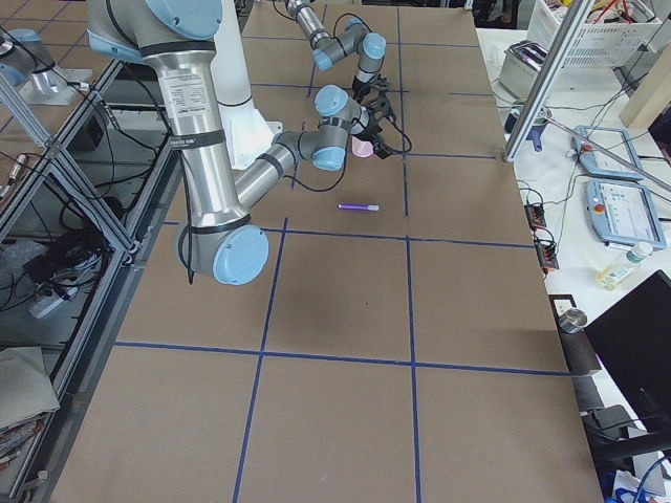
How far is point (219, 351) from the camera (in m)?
1.03
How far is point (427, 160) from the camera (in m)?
1.46
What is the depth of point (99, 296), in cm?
194.5
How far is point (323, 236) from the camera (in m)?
1.25
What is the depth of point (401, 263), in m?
1.19
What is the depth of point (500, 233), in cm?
125.9
